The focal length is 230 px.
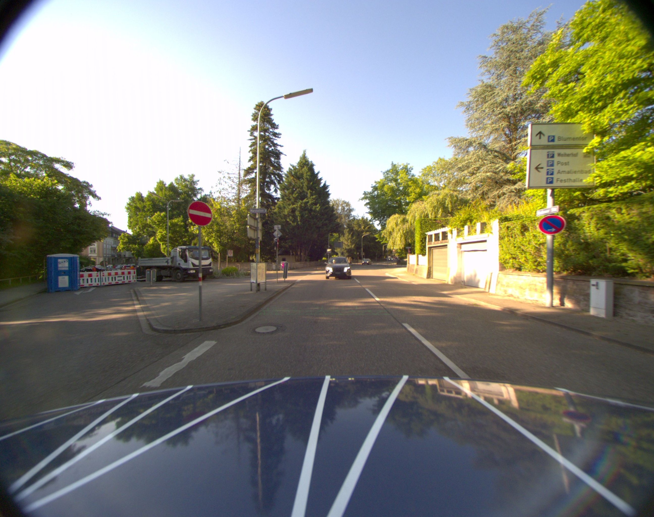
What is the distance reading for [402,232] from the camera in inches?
787

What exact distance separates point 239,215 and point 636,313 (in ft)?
107

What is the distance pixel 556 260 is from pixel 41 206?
3074 cm

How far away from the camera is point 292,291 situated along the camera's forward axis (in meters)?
11.5

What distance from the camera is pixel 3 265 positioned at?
18.5 m

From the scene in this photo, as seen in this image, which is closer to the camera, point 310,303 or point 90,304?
point 310,303

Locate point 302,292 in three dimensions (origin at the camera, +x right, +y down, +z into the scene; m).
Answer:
(-1.22, 1.51, 10.98)

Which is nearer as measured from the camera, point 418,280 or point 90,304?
point 90,304

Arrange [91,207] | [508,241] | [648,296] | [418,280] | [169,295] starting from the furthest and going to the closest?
[91,207]
[418,280]
[169,295]
[508,241]
[648,296]

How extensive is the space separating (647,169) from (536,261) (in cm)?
356

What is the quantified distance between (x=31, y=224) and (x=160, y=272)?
30.0 ft

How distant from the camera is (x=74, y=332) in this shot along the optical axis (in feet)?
18.6

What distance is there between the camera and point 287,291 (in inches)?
456

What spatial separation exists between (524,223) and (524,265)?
224 cm

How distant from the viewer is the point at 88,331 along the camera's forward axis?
18.6 feet

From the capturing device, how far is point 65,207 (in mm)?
19011

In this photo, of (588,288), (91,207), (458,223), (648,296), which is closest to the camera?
(648,296)

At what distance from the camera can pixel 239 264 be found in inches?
1357

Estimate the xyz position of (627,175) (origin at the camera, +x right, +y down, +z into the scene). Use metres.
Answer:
(7.39, -2.11, 5.67)

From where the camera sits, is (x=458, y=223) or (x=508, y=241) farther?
(x=458, y=223)

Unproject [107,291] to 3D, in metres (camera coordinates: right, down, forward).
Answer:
(-13.50, 1.89, 14.02)

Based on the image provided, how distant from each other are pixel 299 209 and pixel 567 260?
95.0 feet

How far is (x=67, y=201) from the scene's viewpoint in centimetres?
2197
